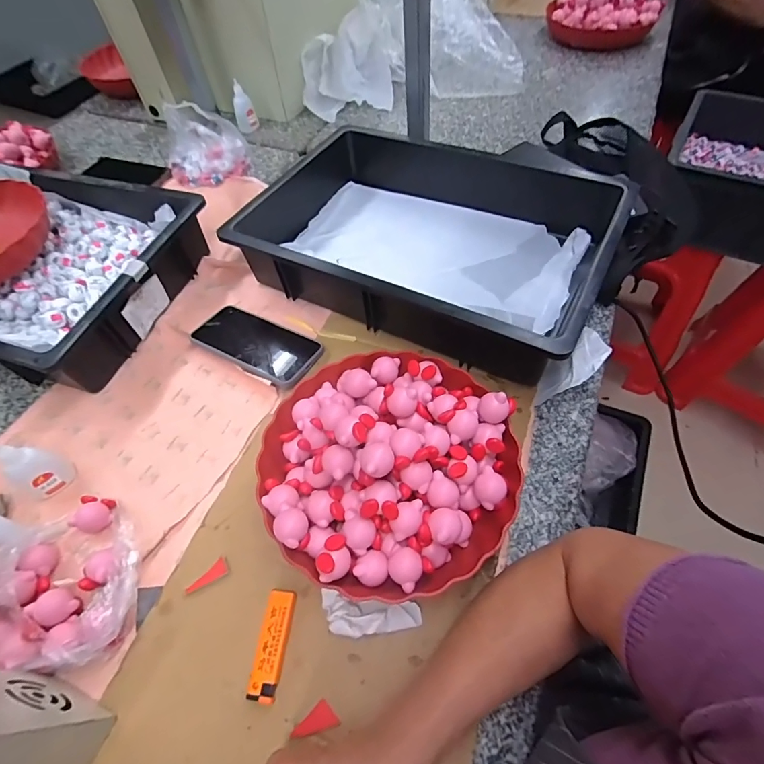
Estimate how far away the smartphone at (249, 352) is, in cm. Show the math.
Edge pixels: (210, 317), (309, 370)
Real size across the view ≈ 14.3 cm
Apparent size = √((309 − 210)² + (370 − 317)²) = 112 px
Focal length ≈ 430 px
Distance = focal length × real size ÷ apparent size = 430 × 14.3 ÷ 112 = 54.9 cm
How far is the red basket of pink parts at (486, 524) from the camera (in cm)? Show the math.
Edge pixels: (255, 472), (522, 472)
Real size across the view ≈ 25.3 cm
Apparent size = 522 − 255 = 267 px
Distance = focal length × real size ÷ apparent size = 430 × 25.3 ÷ 267 = 40.7 cm
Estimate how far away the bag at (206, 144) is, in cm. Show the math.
Edge pixels: (169, 145), (248, 145)
Real size across the view ≈ 14.5 cm
Apparent size = 248 − 169 = 79 px
Distance = focal length × real size ÷ apparent size = 430 × 14.5 ÷ 79 = 78.9 cm
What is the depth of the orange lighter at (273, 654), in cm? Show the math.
Edge pixels: (284, 590), (258, 702)
Real size across the view ≈ 9.7 cm
Apparent size = √((284 − 258)² + (702 − 590)²) = 115 px
Distance = focal length × real size ÷ apparent size = 430 × 9.7 ÷ 115 = 36.3 cm
